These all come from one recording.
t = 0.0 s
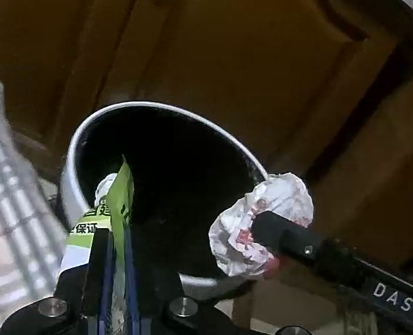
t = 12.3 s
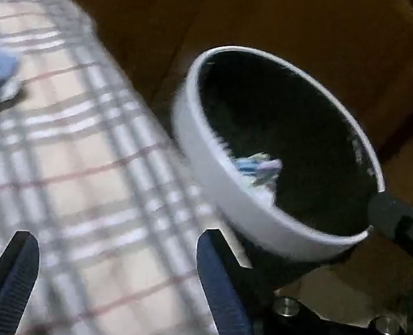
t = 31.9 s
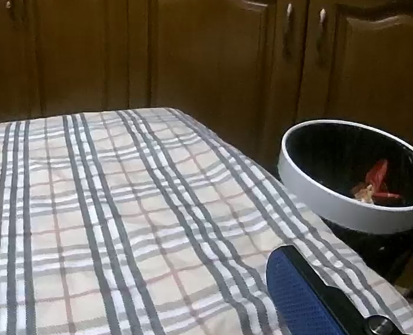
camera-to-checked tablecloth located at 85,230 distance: 28.8 centimetres.
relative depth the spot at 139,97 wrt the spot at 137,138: 53.1 centimetres.
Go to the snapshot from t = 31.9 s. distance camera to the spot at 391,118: 70.3 centimetres.
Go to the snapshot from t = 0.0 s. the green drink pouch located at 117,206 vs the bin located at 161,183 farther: The bin.
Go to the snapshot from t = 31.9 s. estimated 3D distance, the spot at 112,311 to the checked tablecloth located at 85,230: 9.0 centimetres.
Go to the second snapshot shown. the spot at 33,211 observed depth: 16.7 centimetres.
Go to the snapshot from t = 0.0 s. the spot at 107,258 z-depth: 9.9 centimetres.
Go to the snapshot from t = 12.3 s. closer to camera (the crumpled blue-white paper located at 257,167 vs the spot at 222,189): The spot at 222,189.
